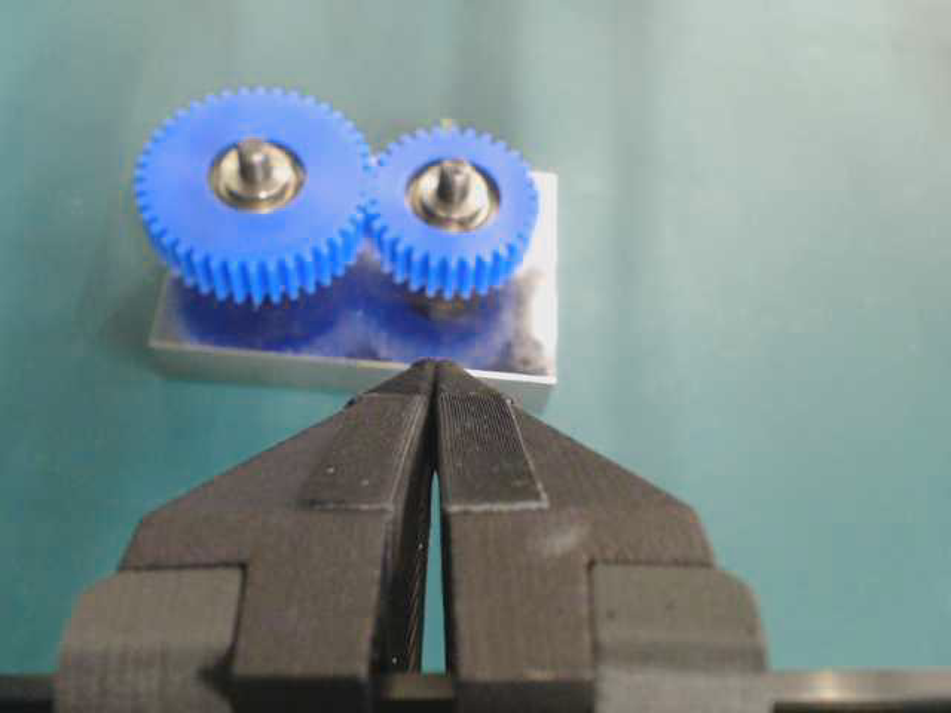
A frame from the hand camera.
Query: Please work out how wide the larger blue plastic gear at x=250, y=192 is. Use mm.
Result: roughly 77 mm
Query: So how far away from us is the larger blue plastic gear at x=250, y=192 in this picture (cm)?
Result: roughly 31.9 cm
